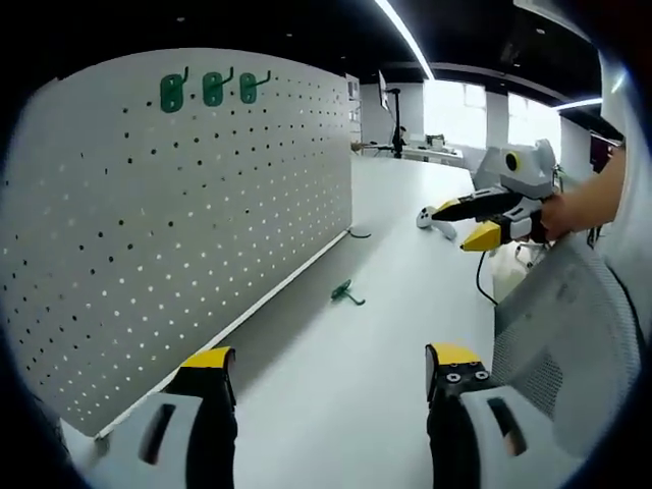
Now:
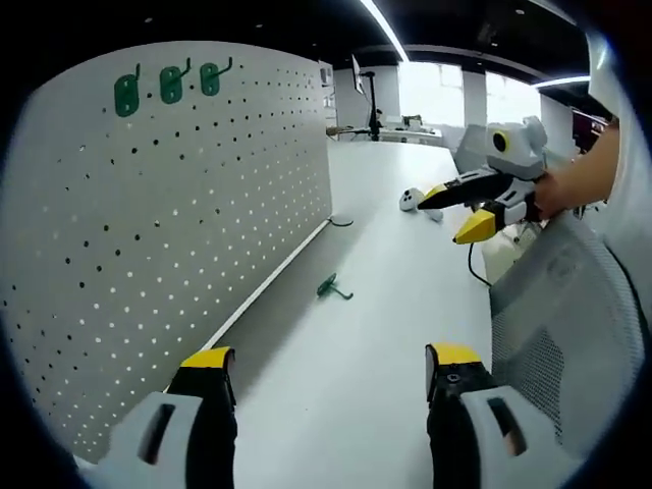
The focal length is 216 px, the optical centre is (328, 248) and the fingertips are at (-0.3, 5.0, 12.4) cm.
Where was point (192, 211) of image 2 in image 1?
[206, 215]
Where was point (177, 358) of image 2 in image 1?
[178, 353]
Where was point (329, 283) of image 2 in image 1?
[344, 288]
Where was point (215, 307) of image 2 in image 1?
[221, 309]
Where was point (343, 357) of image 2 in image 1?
[351, 358]
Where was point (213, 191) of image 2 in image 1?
[230, 197]
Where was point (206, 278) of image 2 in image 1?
[214, 280]
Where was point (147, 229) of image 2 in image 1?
[160, 228]
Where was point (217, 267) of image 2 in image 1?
[226, 271]
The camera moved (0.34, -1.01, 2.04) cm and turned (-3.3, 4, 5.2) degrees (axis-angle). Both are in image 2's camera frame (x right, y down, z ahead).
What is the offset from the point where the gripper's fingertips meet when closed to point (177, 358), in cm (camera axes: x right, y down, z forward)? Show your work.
Same point in image 1: (178, 353)
Lens distortion: too large to triangulate
Estimated depth ≈ 19.5 cm
Right of the camera ≈ -18.9 cm
Down from the camera ≈ 13.7 cm
From the fingertips = (right, down, depth) - fingertips = (-18.9, 13.7, 19.5) - (-0.3, 5.0, 12.4) = (-18.6, 8.7, 7.1) cm
Would closing now pinch that exact spot? no
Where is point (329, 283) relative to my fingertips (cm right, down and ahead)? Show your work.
Same point in image 1: (344, 288)
Lens distortion: small
Without the rotation = (344, 288) rotated by (3.3, -4, -5.2) degrees = (332, 274)
Parallax in y = 274 - 283 = -9 px, too small to triangulate
Estimated depth ≈ 32.7 cm
Right of the camera = (x - centre x) * depth / focal length = (329 - 328) * 32.7 / 216 = 0.2 cm
Down from the camera = (y - centre y) * depth / focal length = (283 - 248) * 32.7 / 216 = 5.3 cm
From the fingertips = (right, down, depth) - fingertips = (0.2, 5.3, 32.7) - (-0.3, 5.0, 12.4) = (0.5, 0.3, 20.3) cm
Would closing now pinch that exact spot? no
